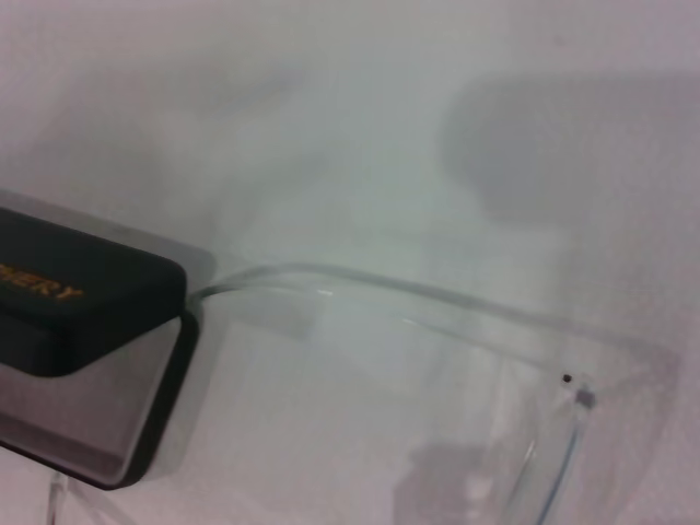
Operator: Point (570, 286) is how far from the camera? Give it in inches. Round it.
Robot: 9 in
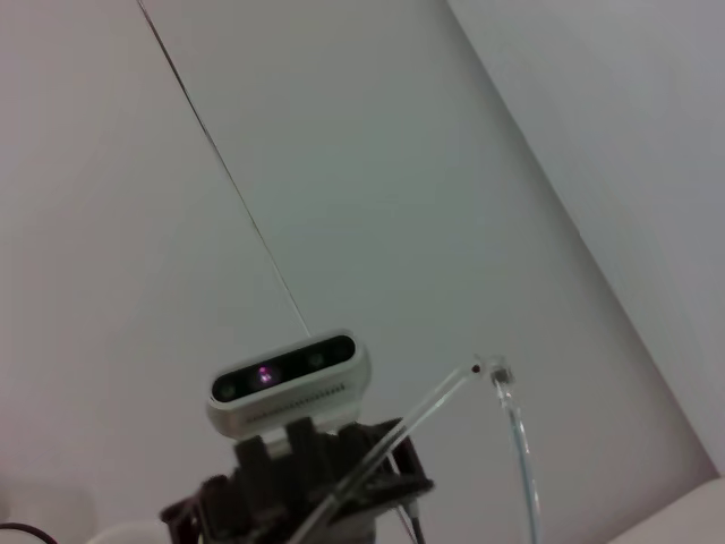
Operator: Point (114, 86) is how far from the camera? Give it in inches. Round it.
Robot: 34 in
